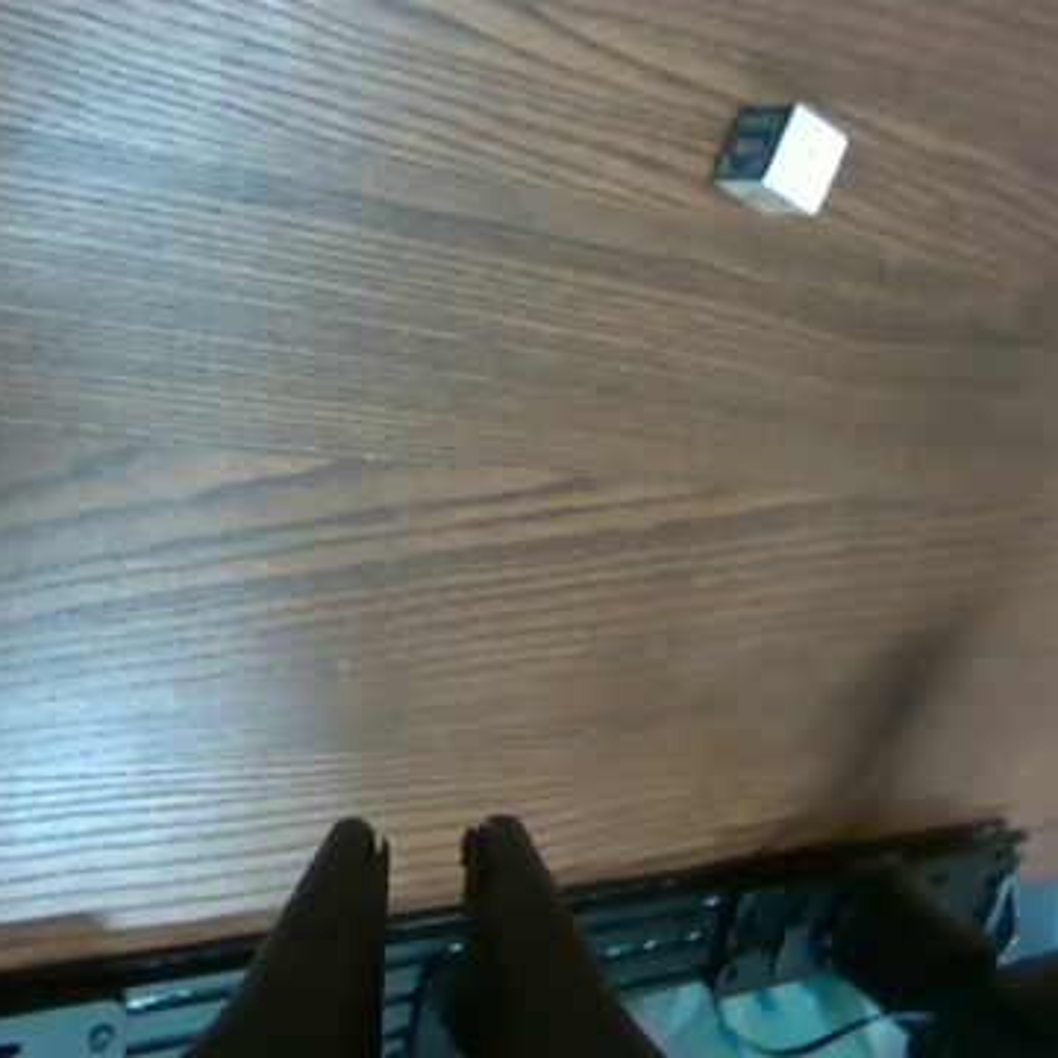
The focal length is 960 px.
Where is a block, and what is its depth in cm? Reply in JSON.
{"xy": [783, 157], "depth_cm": 34.6}
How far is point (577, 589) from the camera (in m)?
0.41
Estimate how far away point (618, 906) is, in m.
0.46
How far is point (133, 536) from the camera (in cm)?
32.4
